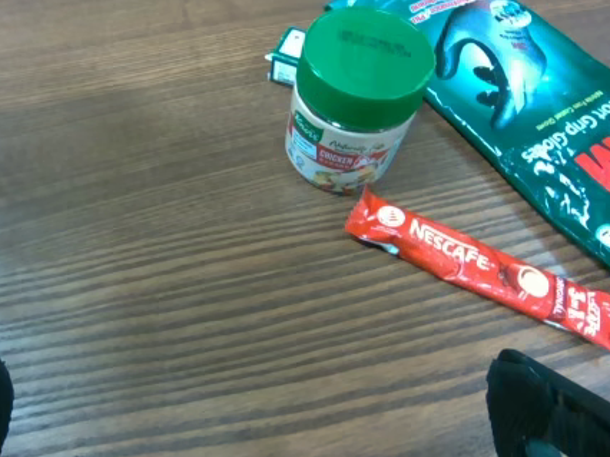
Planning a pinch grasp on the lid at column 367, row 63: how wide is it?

It measures about 6.0 cm.

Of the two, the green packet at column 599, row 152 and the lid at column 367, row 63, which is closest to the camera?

The lid is in front.

